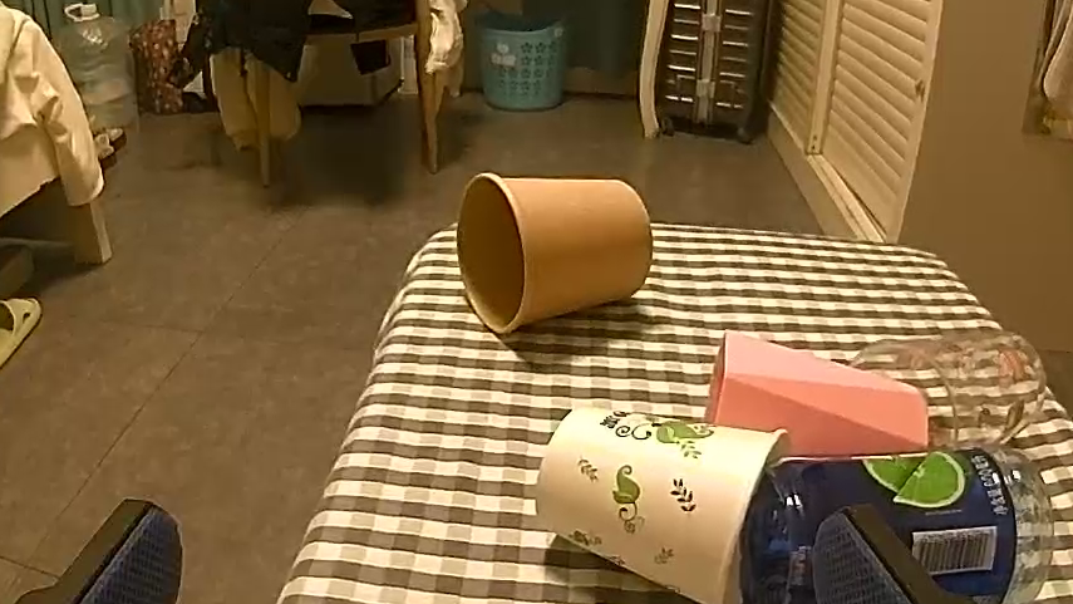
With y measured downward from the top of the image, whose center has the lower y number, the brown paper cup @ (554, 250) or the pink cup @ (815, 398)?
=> the brown paper cup
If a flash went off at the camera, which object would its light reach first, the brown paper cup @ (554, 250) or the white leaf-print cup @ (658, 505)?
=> the white leaf-print cup
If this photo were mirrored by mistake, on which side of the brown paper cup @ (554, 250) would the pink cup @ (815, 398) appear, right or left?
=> left
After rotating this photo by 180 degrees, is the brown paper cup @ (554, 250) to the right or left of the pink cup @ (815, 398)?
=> right
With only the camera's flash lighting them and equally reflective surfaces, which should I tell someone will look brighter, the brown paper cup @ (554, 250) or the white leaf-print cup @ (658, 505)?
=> the white leaf-print cup
